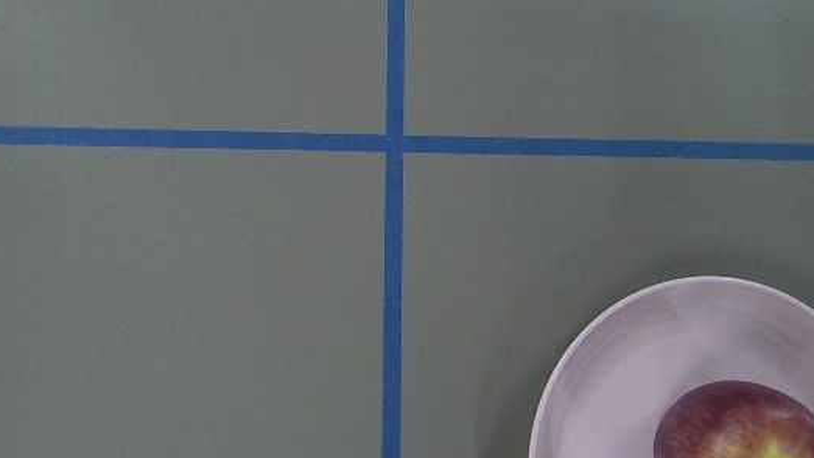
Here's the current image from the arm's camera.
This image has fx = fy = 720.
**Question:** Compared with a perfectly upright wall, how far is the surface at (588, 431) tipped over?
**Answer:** 88°

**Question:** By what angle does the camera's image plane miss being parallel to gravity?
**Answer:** 83°

